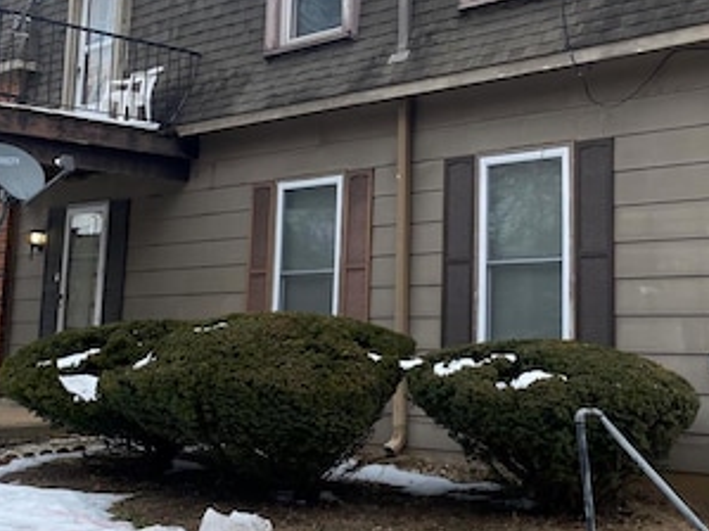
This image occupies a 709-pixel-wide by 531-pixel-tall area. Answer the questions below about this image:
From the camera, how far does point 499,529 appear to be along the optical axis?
19.3 ft

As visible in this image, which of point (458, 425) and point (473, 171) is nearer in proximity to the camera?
point (458, 425)

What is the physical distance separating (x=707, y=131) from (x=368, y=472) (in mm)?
3416

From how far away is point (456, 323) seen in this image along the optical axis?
25.7 feet

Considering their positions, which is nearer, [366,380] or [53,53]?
[366,380]

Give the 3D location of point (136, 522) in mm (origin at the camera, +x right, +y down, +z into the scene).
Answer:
(-1192, 1412, 6208)

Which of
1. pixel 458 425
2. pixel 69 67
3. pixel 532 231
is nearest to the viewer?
pixel 458 425

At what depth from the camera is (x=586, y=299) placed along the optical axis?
277 inches

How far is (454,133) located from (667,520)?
3.32 m

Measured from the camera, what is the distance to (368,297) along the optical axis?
8.57 m

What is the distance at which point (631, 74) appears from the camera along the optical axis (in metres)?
6.95

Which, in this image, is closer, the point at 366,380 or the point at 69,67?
the point at 366,380

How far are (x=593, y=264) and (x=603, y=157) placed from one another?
733 millimetres

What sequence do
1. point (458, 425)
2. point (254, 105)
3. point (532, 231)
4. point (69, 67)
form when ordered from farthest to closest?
point (69, 67) > point (254, 105) > point (532, 231) > point (458, 425)

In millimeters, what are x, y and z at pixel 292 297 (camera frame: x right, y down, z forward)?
(-517, 264, 9284)

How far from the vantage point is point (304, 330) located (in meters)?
6.44

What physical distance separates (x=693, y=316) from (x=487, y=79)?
7.42ft

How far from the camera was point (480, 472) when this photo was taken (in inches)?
297

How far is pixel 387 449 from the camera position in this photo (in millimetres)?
8231

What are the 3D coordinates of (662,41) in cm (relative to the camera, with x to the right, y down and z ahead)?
(195, -141, 644)

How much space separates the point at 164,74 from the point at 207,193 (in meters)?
1.42

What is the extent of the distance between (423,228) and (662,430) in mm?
2947

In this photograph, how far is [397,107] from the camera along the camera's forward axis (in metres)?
8.45
